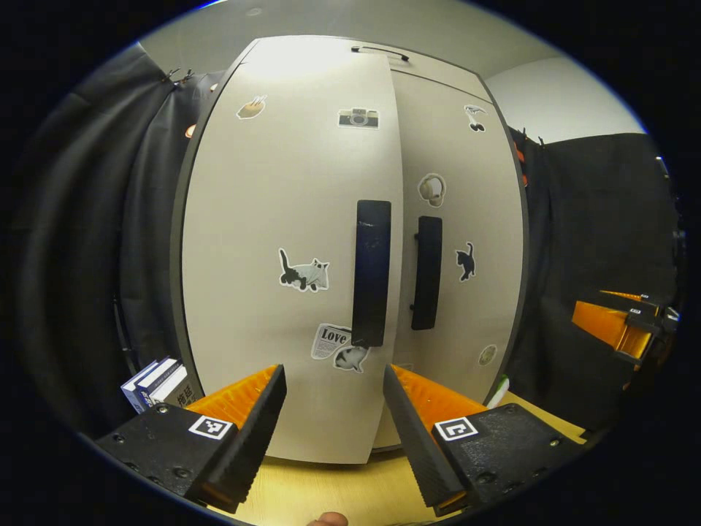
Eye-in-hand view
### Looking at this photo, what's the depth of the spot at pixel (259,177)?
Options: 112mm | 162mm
162mm

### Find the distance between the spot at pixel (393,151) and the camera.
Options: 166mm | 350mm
166mm

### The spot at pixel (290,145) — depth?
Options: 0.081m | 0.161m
0.161m

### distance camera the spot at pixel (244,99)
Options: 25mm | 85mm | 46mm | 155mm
155mm

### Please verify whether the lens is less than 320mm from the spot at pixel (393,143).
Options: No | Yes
Yes

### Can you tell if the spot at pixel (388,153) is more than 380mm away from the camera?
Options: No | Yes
No

